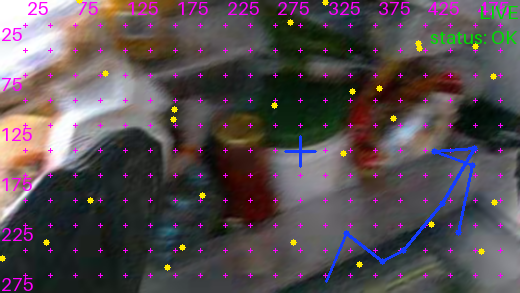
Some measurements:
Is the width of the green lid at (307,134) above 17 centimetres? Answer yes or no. no
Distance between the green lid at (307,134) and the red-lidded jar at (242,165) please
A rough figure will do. 6 centimetres
